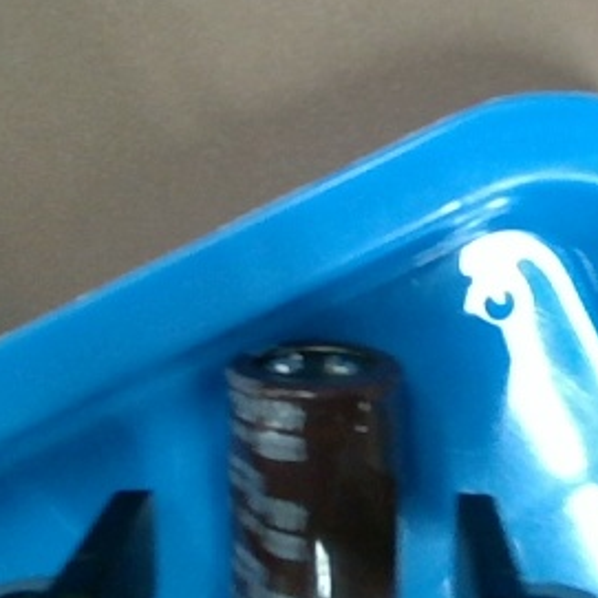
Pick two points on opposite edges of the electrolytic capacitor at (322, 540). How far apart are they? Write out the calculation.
Physical size: about 2.6 cm
Edges: (232, 540), (396, 540)
Size in the image = 396 - 232 = 164 px
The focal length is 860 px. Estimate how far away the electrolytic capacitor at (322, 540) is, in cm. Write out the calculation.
Depth = focal length * physical size / size in the image = 860 * 2.6 / 164 = 13.6 cm
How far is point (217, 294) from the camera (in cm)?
12.5
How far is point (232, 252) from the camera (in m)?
0.125
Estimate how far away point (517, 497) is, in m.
0.164
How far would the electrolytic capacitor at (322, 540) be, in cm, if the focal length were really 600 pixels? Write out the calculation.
Depth = focal length * physical size / size in the image = 600 * 2.6 / 164 = 9.5 cm
